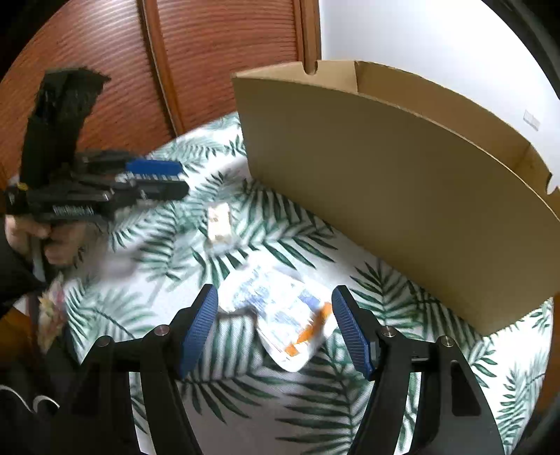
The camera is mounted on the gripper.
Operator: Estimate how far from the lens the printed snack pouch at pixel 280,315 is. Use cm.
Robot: 14.2
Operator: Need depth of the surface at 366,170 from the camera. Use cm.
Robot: 12.5
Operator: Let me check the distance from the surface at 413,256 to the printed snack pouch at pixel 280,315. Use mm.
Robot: 107
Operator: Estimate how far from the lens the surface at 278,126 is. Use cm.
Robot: 15.8
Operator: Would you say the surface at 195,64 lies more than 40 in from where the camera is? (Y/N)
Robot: N
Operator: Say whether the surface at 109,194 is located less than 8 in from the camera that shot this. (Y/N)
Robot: Y
